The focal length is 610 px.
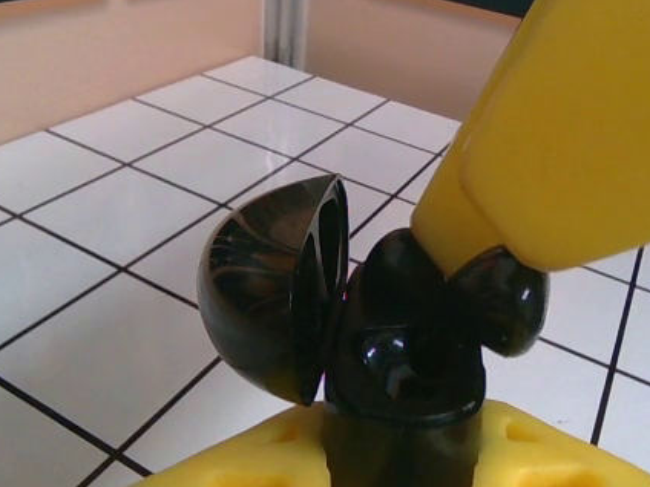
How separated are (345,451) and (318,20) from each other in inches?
29.85

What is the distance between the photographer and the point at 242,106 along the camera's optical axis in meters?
0.635

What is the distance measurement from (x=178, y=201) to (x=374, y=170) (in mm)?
175

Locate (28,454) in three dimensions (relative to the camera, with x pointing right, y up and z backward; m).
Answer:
(-0.135, -0.096, -0.293)

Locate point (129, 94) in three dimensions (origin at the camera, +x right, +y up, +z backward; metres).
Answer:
(-0.196, 0.151, -0.624)

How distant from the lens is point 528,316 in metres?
0.069

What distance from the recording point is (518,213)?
5.9 cm

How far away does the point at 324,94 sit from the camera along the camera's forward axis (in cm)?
68.5

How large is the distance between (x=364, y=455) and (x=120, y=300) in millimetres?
335

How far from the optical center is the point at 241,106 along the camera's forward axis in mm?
635

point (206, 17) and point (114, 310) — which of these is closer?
point (114, 310)

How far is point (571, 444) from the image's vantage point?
0.072 meters

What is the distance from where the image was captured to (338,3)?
740mm

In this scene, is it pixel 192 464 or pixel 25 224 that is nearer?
pixel 192 464

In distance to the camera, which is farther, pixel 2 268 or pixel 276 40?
pixel 276 40

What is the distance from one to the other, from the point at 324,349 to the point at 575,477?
0.035m

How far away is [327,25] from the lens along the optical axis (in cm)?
76.1

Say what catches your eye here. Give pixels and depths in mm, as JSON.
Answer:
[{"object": "black charging case", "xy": [400, 379], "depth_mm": 74}, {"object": "black earbud", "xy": [503, 297], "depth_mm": 69}]
